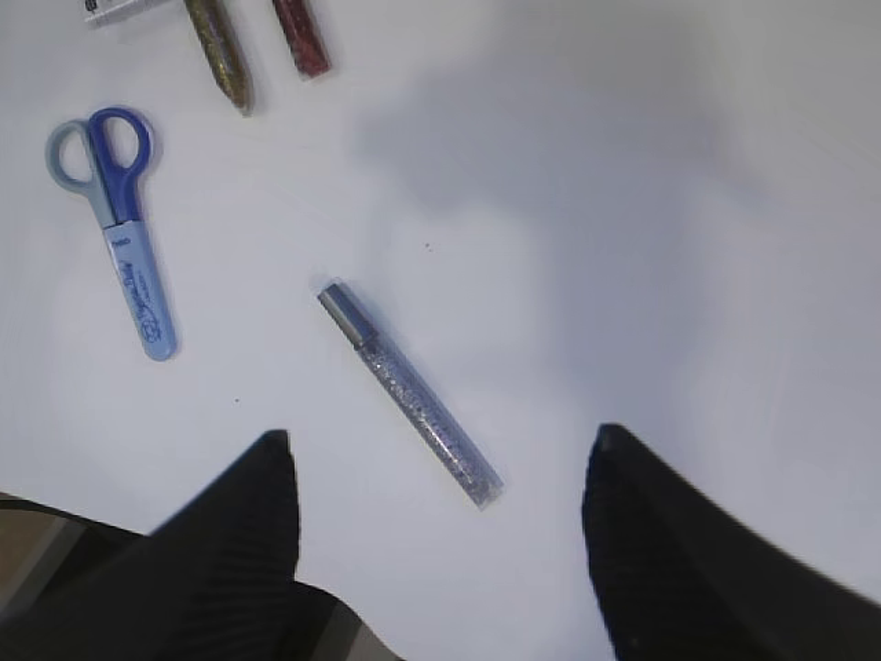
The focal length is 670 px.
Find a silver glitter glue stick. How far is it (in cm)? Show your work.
Position in the image: (427, 413)
Opposite edges: (326, 287), (494, 499)
Size in pixels = √((494 − 326)² + (499 − 287)²) = 270 px
Physical size ≈ 13.0 cm
Distance from the camera = focal length × physical size / size in pixels = 670 × 13.0 / 270 = 32.3 cm
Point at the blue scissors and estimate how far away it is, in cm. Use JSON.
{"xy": [112, 186], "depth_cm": 32.6}
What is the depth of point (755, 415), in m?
0.321
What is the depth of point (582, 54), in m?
0.314
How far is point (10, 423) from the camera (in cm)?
34.7
